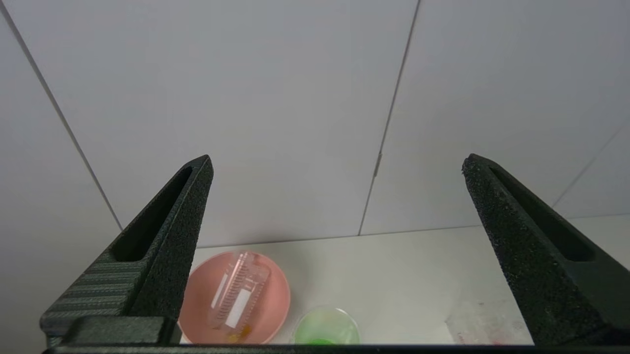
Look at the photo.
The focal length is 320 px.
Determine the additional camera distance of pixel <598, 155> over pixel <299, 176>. About 0.074 m.
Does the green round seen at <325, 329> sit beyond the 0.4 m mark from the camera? Yep.
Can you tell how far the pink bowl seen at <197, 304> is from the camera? About 0.449 m.
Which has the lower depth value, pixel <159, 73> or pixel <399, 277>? Pixel <159, 73>.
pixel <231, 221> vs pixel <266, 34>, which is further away Pixel <231, 221>.
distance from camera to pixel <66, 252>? About 0.518 m.
